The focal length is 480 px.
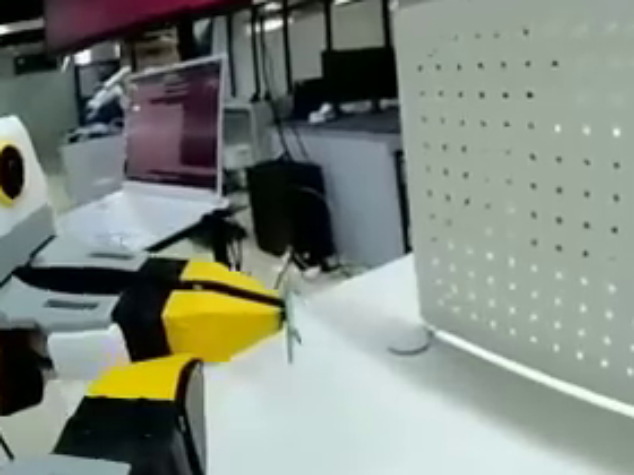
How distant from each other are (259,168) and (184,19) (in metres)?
2.164

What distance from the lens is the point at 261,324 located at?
0.622 ft

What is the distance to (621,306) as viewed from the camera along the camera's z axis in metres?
0.324

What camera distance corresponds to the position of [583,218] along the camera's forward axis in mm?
332

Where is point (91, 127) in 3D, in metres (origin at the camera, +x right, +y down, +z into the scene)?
(-2.166, -0.881, 4.068)

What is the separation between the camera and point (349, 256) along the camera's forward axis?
275.5 cm

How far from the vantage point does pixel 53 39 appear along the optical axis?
2.705ft

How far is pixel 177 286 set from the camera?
0.664 ft

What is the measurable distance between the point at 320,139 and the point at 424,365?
7.459 ft

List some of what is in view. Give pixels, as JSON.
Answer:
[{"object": "green hook", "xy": [290, 311]}]

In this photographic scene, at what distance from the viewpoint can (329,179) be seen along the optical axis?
268.7cm

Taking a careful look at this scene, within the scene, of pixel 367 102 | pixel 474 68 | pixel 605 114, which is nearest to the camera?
pixel 605 114

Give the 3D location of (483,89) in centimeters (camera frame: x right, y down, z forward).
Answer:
(14.1, -12.7, 37.9)

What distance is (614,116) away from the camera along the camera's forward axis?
28.2cm

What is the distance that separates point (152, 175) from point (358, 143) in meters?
1.670

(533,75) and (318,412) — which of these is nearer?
(533,75)

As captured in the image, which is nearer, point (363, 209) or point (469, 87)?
point (469, 87)

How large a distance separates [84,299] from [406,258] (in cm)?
64.0
